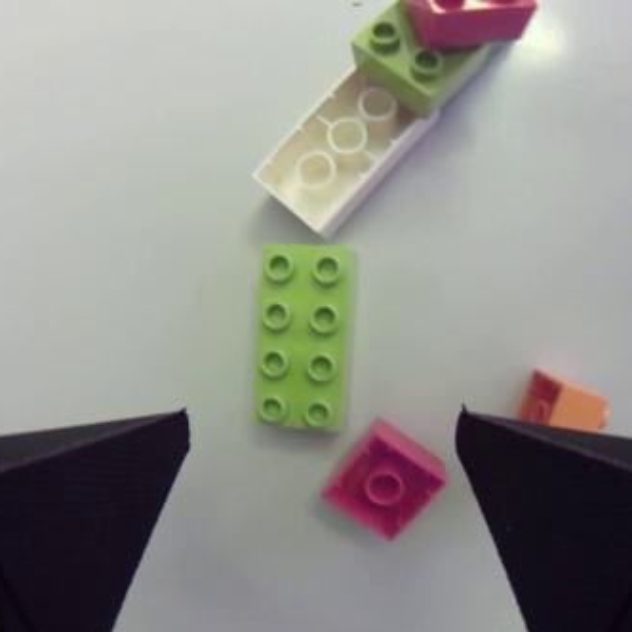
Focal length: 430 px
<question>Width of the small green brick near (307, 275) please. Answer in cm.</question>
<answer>about 3.0 cm</answer>
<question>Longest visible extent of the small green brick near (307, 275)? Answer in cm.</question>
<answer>about 6.1 cm</answer>
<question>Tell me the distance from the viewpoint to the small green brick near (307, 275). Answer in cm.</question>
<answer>about 14.3 cm</answer>
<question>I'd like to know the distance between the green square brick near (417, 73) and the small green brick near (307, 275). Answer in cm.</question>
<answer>about 7.3 cm</answer>
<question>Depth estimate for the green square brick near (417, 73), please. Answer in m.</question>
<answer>about 0.109 m</answer>
